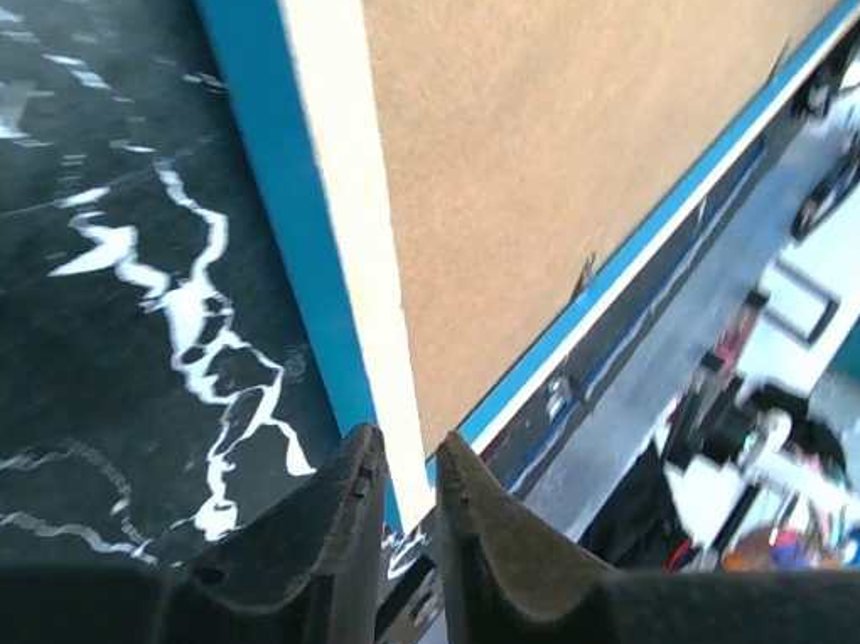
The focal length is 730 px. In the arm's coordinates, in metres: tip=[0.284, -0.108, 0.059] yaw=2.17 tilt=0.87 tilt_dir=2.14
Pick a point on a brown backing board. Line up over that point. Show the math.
Brown backing board: pixel (572, 53)
Going straight down, the gripper lands at: (263, 333)
Offset right in the picture ≈ 0.101 m
Offset up in the picture ≈ 0.030 m
Picture right, in the arm's axes = (cos(yaw), sin(yaw)) = (cos(2.17), sin(2.17)) = (-0.564, 0.826)
Picture up, in the arm's axes = (-sin(yaw), cos(yaw)) = (-0.826, -0.564)
Move = offset right · picture right + offset up · picture up = 0.101 · (-0.564, 0.826) + 0.030 · (-0.826, -0.564) = (-0.082, 0.067) m
New position = tip + move = (0.284, -0.108) + (-0.082, 0.067) = (0.202, -0.041) m
Length of the move = √((-0.082)² + 0.067²) = 0.106 m
Lined up before moving (within 0.02 m)? 0.106 ≥ 0.02, so no
